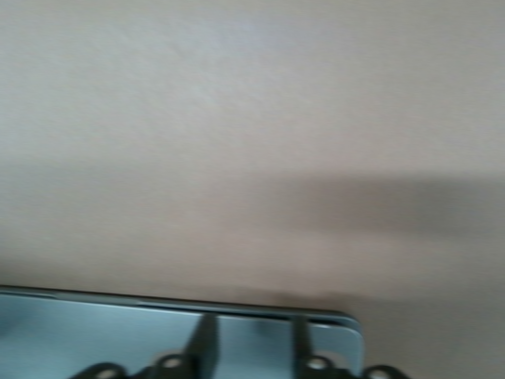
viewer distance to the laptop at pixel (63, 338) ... 21.5 centimeters
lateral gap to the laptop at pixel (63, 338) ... 11.9 centimeters to the left
